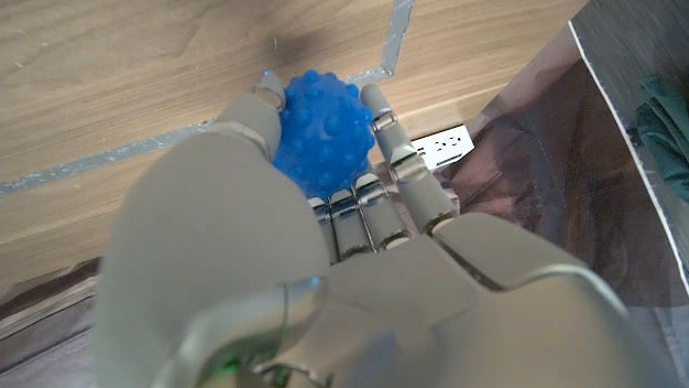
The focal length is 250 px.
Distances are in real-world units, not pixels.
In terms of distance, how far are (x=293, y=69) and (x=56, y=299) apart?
1.858ft

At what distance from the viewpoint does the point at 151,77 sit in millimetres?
170

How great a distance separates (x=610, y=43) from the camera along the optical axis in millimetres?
1191

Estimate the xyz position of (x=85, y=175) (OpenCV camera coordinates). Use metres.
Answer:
(-0.255, -0.016, 0.239)

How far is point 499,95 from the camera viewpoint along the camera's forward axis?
0.550 metres

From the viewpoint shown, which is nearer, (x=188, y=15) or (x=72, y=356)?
(x=188, y=15)

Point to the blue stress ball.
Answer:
(320, 131)

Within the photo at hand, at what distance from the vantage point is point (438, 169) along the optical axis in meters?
0.538

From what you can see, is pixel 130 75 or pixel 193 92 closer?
pixel 130 75

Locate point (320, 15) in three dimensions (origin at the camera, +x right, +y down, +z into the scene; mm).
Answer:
(-16, -113, 172)

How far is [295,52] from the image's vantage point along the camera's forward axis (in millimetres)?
192

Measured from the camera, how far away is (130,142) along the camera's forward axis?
0.719 ft

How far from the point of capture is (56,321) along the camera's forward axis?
0.401 metres

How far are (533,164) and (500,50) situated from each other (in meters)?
0.331

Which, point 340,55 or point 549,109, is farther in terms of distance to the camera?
point 549,109

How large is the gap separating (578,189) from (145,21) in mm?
681

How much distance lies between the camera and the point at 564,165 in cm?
51.5

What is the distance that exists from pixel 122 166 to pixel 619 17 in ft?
6.183
